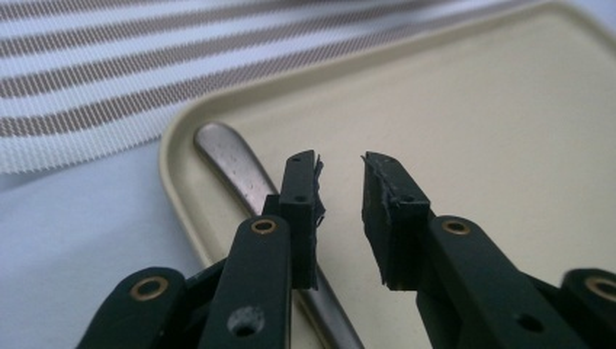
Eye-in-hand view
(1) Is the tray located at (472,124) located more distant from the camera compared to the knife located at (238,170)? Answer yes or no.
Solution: yes
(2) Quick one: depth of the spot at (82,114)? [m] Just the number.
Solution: 0.125
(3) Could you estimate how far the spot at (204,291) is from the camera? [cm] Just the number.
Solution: 6.5
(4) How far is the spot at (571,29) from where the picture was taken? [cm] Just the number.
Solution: 28.4
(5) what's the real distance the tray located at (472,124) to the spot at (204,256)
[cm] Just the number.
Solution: 16.3
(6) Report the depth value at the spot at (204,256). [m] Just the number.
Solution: 0.103
